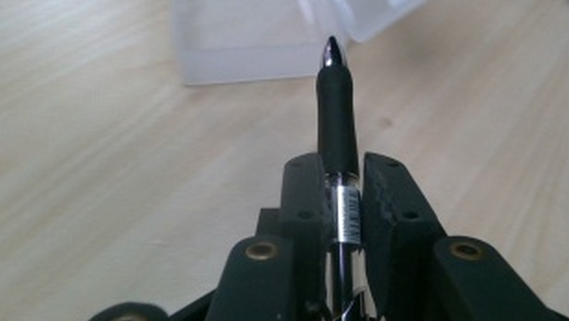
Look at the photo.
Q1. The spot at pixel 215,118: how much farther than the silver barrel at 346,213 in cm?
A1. 7 cm

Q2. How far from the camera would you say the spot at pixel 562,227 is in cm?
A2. 15 cm

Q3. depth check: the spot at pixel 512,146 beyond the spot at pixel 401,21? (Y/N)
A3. N

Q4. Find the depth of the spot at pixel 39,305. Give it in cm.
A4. 12 cm

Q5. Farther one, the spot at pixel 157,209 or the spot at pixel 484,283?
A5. the spot at pixel 157,209

